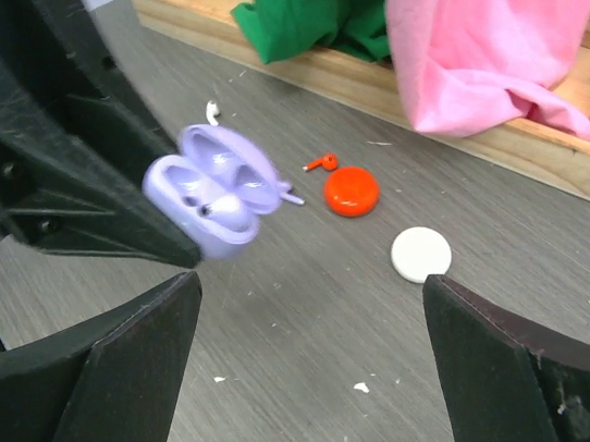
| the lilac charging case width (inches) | 1.8 |
